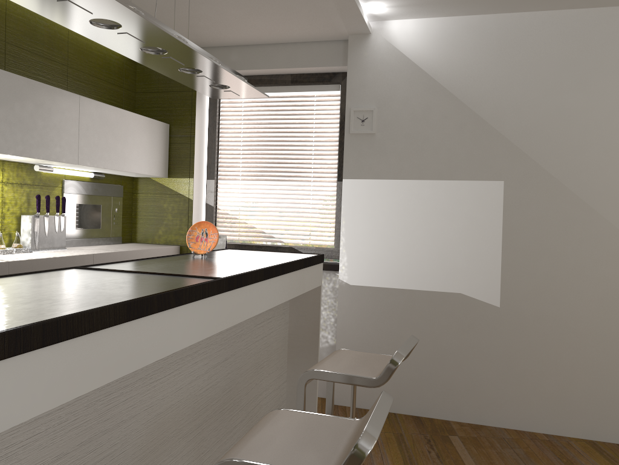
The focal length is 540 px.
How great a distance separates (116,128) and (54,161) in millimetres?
623

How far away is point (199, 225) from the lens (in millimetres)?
2883

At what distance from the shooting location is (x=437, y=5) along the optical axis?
11.3ft

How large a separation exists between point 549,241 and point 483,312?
2.08ft

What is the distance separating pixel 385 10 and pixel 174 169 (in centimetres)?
203

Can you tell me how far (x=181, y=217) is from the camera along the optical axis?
435cm

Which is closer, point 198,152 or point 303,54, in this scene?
point 303,54

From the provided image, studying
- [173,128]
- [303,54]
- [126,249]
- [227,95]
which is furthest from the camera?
[173,128]

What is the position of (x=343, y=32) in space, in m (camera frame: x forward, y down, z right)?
(3.77, -1.41, 0.24)

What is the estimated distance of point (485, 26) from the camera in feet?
11.7

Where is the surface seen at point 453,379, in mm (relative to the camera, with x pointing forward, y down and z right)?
(3680, 1010, 985)

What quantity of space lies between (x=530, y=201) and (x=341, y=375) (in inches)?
80.5

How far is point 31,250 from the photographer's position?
3.24 metres

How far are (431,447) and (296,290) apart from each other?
1.34 metres

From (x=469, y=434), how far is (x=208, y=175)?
2761 mm

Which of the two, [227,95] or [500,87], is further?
[500,87]

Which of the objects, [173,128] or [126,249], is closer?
[126,249]

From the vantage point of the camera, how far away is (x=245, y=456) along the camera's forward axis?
1402 mm

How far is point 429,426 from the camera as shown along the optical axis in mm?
3574

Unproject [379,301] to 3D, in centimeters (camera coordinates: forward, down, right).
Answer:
(381, 49, 50)

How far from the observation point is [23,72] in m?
3.32

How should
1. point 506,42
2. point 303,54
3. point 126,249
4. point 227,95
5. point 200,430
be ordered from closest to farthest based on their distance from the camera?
point 200,430 → point 227,95 → point 506,42 → point 126,249 → point 303,54

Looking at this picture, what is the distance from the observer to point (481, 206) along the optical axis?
3.60 meters
